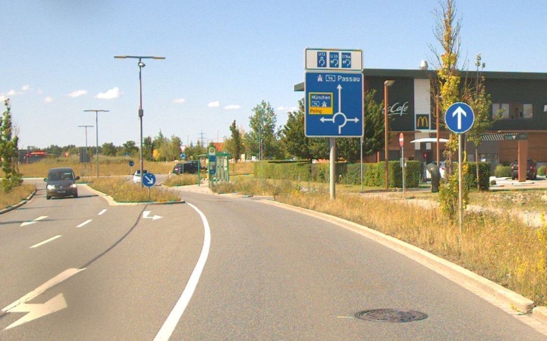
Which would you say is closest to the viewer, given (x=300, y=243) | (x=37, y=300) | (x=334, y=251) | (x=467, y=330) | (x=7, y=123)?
(x=467, y=330)

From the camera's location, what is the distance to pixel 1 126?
52.9m

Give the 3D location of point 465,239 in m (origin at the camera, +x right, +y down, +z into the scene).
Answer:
(3.25, 1.12, 13.02)

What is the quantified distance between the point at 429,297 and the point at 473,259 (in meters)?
2.54

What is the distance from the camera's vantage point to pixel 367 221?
66.3ft

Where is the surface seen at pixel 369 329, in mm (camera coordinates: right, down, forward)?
(906, 1434, 7325)

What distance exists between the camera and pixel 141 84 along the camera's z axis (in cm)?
4124

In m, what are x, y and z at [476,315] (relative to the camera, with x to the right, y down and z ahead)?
(2.10, 1.44, 7.92)

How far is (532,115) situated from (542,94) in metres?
2.20

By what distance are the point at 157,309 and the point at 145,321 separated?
634mm

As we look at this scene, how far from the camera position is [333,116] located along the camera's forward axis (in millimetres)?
32388

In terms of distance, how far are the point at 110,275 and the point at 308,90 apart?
844 inches

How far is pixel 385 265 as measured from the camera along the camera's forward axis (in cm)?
1215

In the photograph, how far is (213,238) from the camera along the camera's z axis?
57.4ft

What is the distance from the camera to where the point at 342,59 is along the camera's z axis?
3244cm

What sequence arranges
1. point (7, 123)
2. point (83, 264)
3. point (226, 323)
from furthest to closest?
point (7, 123)
point (83, 264)
point (226, 323)

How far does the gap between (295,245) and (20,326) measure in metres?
8.14

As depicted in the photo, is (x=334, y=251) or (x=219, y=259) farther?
(x=334, y=251)

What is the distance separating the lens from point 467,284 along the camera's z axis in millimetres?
10146

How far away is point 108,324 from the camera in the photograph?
7905 mm

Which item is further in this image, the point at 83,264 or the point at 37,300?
the point at 83,264

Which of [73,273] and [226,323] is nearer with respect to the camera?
[226,323]

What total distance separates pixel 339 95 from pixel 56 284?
2275 cm
